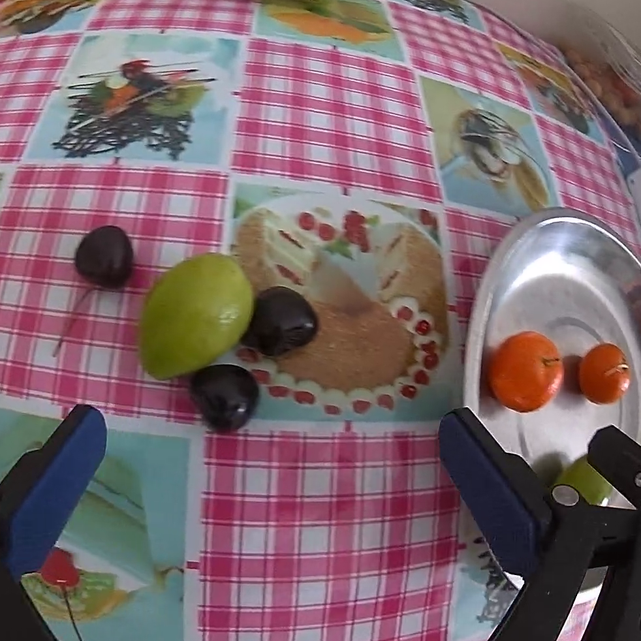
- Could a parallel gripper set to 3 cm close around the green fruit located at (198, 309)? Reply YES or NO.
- NO
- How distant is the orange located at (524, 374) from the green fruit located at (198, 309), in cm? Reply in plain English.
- roughly 14.5 cm
